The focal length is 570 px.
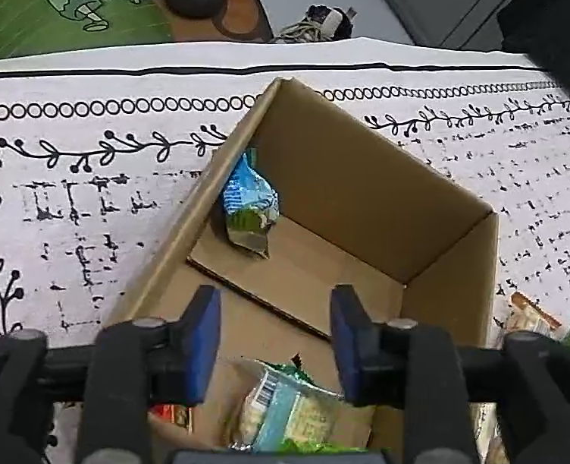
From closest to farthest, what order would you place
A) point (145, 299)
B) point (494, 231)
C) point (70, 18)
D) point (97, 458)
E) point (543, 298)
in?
1. point (97, 458)
2. point (145, 299)
3. point (494, 231)
4. point (543, 298)
5. point (70, 18)

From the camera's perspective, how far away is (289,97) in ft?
1.032

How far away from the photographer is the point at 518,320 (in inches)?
15.43

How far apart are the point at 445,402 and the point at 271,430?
0.200m

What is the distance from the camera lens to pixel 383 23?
4.804 feet

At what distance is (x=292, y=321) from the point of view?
0.334m

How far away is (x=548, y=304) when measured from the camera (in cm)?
44.6

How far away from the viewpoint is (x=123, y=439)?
0.069m

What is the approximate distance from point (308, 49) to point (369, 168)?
0.637 feet

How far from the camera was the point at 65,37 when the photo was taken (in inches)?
37.03

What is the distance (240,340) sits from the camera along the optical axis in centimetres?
31.3

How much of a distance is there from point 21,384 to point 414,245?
30.1cm

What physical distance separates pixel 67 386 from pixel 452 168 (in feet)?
1.439

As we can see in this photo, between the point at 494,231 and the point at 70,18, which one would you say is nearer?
the point at 494,231

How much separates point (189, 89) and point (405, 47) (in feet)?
0.870

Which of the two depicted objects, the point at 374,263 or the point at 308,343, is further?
the point at 374,263

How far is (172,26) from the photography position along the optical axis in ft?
3.555

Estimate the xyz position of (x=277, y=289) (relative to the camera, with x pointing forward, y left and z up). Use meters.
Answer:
(0.339, 0.004, -0.035)

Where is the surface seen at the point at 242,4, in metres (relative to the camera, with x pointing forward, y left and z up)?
(1.220, 0.099, 0.520)

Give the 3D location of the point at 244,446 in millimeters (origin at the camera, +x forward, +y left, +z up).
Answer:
(256, 19, -102)

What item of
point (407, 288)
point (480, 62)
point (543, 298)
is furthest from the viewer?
point (480, 62)

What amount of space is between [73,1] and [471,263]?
97.4 centimetres

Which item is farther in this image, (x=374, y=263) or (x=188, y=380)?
(x=374, y=263)
